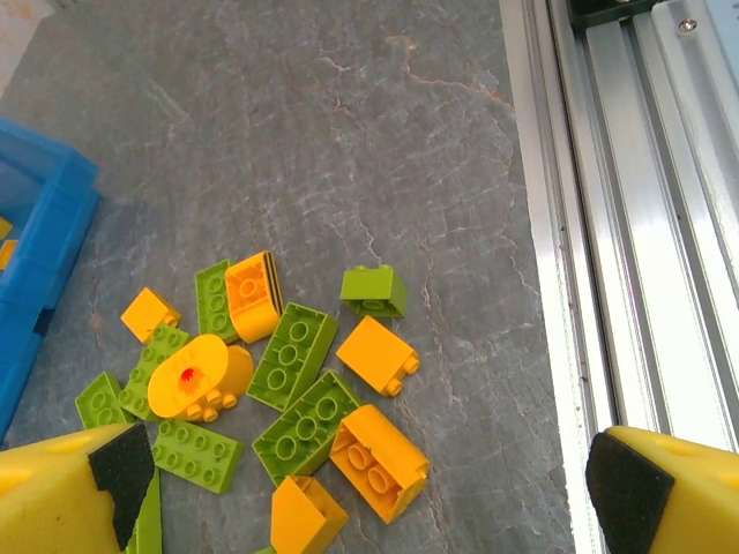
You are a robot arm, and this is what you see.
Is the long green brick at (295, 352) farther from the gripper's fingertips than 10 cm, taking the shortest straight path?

Yes.

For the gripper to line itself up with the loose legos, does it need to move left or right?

left

